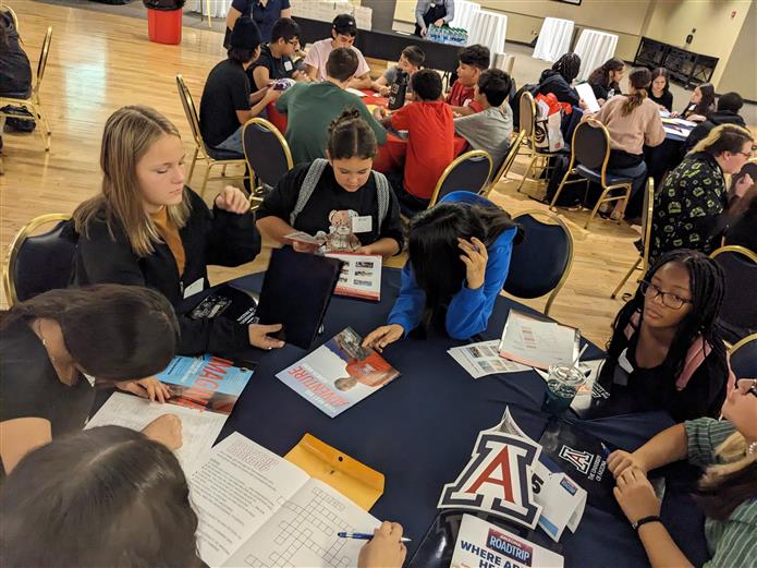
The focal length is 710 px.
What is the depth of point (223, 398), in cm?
162.6
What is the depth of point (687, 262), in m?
1.942
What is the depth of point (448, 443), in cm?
161.4
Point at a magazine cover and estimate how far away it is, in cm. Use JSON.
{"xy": [339, 373], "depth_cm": 175.6}
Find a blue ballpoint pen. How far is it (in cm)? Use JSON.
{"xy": [362, 535], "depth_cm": 136.7}
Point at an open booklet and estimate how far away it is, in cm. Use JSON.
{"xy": [270, 512], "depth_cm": 138.1}
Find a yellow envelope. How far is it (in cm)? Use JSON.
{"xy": [338, 471], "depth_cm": 149.1}
